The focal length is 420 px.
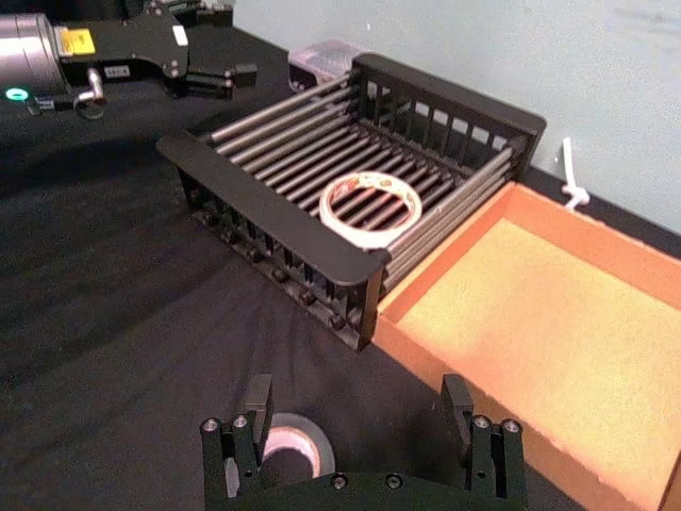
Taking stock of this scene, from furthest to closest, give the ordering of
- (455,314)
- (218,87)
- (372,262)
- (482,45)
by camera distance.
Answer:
(482,45), (218,87), (455,314), (372,262)

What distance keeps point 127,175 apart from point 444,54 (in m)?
0.38

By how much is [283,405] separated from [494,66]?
1.351 ft

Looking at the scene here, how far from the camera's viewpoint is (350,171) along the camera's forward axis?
44.5 centimetres

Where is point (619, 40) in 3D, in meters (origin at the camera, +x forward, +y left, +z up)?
(0.364, -0.243, 0.194)

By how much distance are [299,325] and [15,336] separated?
208mm

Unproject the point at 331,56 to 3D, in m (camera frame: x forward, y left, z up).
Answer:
(0.539, 0.015, 0.265)

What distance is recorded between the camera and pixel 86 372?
0.942 feet

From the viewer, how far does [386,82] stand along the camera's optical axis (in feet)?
1.43

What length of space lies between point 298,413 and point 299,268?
0.11m

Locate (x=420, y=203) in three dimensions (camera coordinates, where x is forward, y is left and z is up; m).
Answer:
(0.380, -0.070, 0.052)

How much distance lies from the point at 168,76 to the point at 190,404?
0.829 feet

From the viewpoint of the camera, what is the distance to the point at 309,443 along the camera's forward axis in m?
0.24

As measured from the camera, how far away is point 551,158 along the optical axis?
46.1 cm

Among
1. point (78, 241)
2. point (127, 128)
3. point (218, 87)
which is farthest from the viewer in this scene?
point (127, 128)

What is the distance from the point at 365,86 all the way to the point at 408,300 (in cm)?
26.6

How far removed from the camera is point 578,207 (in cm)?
42.2

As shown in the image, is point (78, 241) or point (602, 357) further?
point (78, 241)

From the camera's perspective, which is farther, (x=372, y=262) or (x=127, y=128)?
(x=127, y=128)

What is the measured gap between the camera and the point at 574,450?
0.844ft

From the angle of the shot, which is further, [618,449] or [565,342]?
[565,342]

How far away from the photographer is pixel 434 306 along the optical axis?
1.091 ft

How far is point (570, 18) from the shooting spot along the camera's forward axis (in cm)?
38.2
